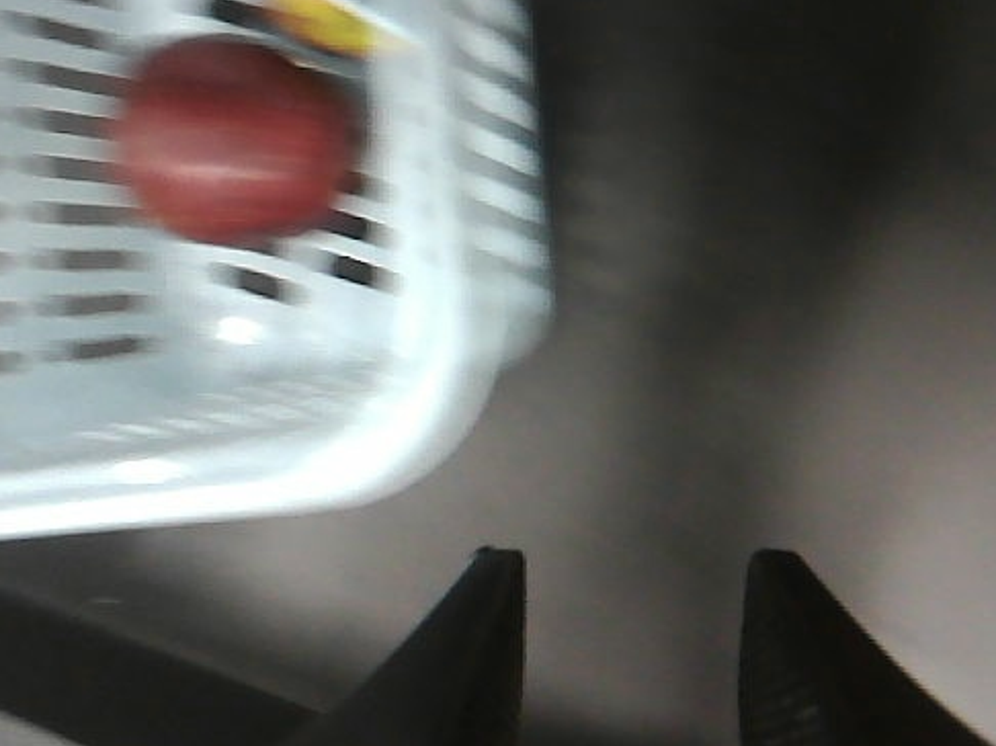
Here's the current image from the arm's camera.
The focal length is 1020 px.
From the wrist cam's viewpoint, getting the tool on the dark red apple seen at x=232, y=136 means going up.
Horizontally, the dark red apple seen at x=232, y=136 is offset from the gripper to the left.
